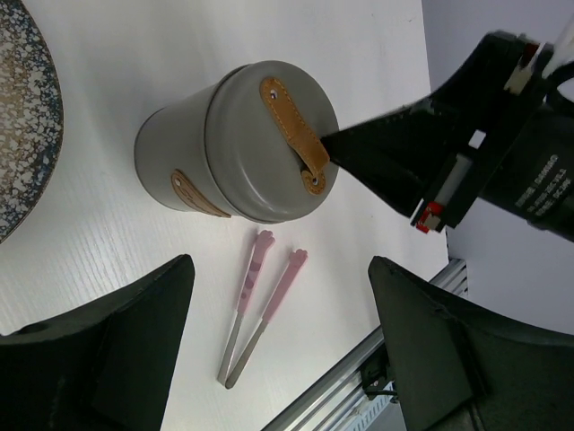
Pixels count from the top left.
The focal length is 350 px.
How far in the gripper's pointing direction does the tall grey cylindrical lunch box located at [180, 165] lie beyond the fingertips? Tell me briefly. Close to 0.103m.
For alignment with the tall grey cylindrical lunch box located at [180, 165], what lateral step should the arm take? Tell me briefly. Something like 0.074m left.
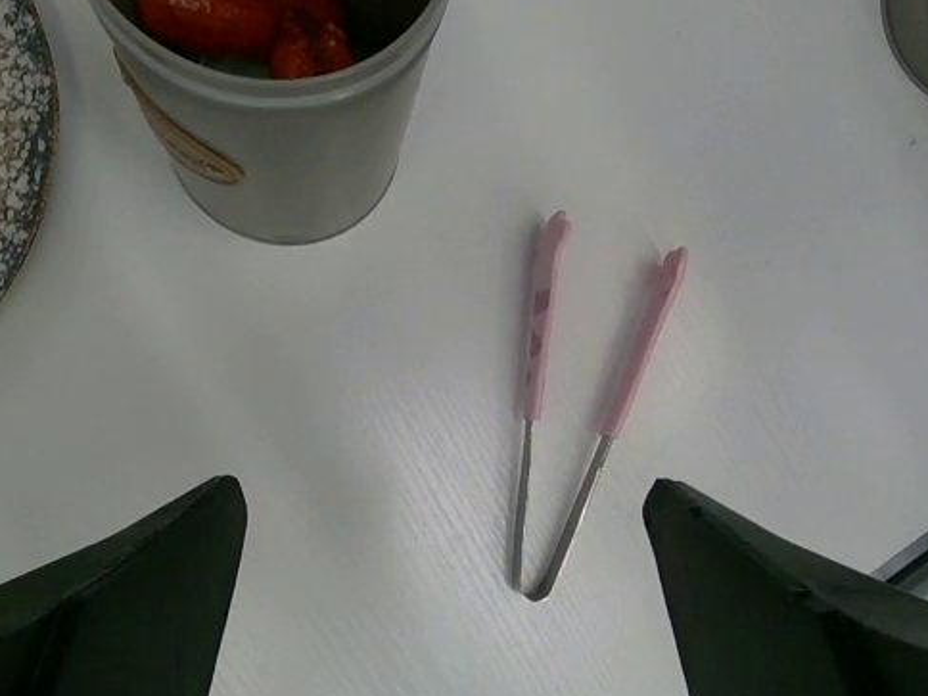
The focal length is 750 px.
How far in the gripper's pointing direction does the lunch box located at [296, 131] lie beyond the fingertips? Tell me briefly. Close to 0.122m.
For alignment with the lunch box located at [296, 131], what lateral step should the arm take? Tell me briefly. Something like 0.048m left.
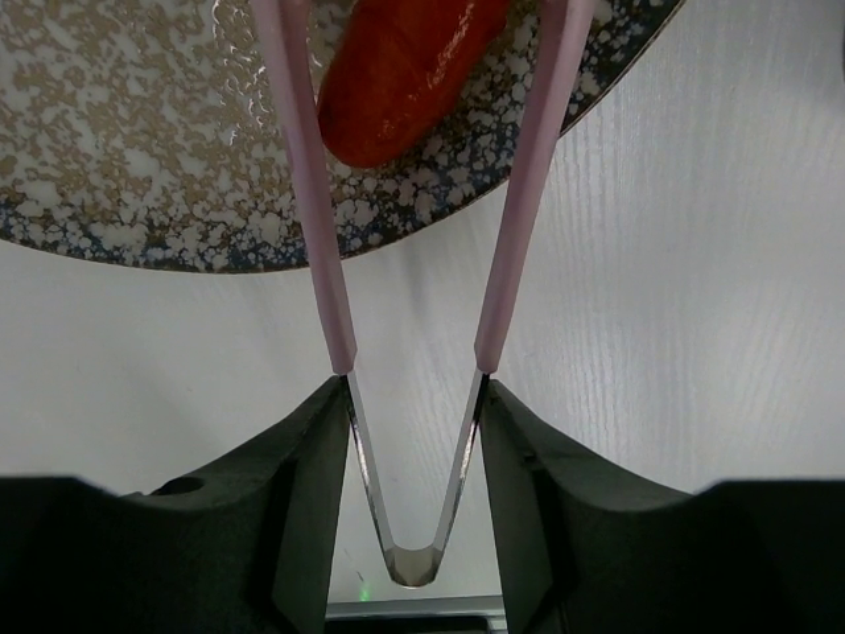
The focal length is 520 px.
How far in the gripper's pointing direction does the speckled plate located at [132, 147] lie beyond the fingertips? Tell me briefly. Close to 0.049m.
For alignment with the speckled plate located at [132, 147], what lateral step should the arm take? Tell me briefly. Something like 0.082m left.
